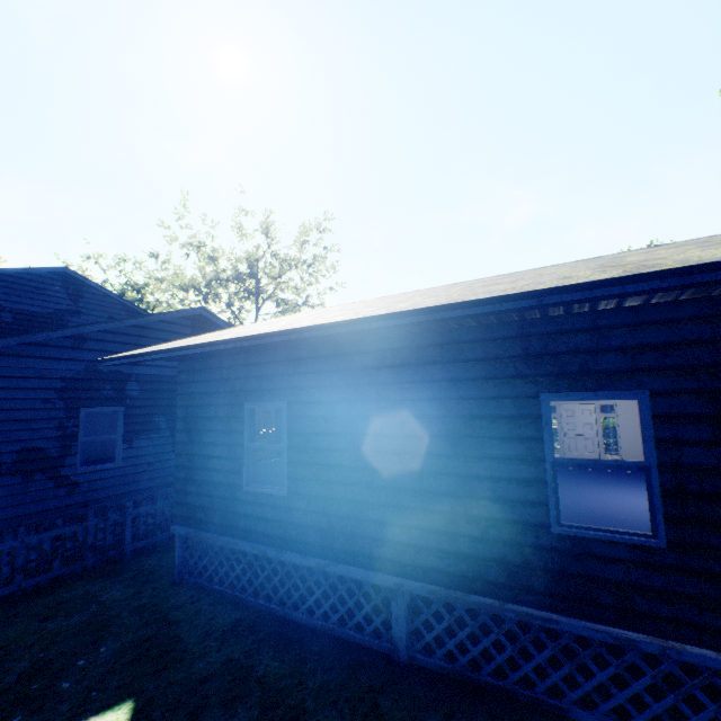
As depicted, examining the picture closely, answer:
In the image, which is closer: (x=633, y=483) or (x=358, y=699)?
(x=358, y=699)

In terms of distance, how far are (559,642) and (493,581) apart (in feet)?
2.83

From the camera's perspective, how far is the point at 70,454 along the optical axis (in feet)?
29.0

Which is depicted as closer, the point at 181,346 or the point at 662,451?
the point at 662,451

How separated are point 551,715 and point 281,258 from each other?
36.1m

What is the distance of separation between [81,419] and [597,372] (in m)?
11.0

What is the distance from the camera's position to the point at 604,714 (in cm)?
401

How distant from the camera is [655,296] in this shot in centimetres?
365

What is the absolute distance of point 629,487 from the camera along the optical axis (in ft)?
32.4

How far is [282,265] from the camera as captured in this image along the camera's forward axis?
35125mm

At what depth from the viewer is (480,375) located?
4.71 meters

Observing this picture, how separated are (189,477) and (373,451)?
4.36 m

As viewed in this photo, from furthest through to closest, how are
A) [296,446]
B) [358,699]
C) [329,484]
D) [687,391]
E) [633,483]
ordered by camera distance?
[633,483]
[296,446]
[329,484]
[358,699]
[687,391]

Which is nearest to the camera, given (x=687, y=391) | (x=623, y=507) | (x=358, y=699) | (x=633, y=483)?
(x=687, y=391)

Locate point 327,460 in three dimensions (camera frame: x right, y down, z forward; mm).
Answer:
(-533, 1599, 5781)

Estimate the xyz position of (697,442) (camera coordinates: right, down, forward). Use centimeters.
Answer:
(338, 82, 361)

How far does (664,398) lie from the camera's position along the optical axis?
12.4 ft

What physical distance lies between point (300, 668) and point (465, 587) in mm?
2495

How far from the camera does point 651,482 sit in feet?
12.4

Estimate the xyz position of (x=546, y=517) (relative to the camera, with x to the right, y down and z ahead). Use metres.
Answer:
(2.17, 1.83, 4.20)

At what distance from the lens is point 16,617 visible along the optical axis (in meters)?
6.20

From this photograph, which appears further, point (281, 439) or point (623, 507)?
point (281, 439)

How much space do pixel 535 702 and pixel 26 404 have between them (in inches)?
426
